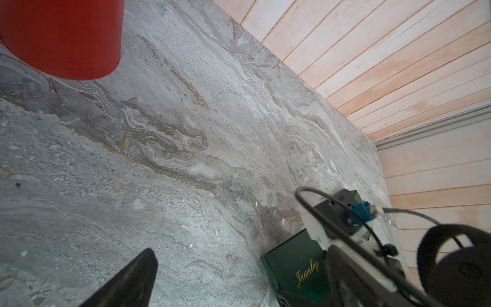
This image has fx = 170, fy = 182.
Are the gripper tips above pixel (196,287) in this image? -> yes
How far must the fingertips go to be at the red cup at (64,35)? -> 20.3 cm
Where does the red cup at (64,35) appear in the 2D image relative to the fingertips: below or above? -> above
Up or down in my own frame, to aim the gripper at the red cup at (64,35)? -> up
